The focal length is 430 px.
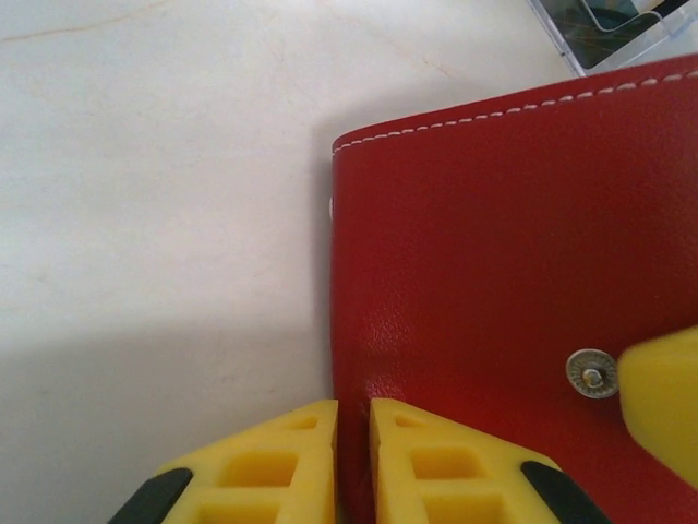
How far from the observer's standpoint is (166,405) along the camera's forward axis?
82 mm

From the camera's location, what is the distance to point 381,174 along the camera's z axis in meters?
0.094

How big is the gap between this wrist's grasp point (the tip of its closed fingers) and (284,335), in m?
0.025

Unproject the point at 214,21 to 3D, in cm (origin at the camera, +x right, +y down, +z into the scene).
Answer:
(-3.3, -5.8, 10.3)

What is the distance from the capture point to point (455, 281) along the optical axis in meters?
0.086

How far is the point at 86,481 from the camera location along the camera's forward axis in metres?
0.074

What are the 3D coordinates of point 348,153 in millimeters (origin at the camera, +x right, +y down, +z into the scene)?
(0, -25, 98)

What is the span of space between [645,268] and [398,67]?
90 mm

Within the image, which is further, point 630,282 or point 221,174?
point 221,174

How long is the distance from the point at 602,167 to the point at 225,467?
80 millimetres

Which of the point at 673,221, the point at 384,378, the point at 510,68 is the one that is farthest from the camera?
the point at 510,68

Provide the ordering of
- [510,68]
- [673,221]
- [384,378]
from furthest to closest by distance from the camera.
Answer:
[510,68] > [384,378] > [673,221]

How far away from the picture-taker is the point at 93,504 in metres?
0.073

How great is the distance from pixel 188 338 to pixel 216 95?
5.6 cm

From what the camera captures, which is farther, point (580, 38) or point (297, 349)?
point (580, 38)

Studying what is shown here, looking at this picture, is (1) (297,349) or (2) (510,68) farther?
(2) (510,68)

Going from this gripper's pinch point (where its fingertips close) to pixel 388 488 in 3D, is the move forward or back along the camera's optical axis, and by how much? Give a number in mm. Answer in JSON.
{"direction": "back", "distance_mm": 35}

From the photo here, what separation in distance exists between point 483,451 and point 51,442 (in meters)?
0.072

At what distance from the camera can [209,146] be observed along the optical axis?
0.096 metres

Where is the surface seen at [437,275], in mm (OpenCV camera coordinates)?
(18, 3, 88)

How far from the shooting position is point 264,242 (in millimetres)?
98

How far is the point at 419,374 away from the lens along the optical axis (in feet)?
0.288

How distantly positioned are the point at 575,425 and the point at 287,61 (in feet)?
0.343

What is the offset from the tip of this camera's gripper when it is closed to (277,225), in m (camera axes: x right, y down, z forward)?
(-0.018, -0.043, 0.006)

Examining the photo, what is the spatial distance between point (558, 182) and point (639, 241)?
0.017m

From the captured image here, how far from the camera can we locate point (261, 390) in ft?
0.297

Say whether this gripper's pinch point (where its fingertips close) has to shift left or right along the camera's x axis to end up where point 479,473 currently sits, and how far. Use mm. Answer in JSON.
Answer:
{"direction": "right", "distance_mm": 19}
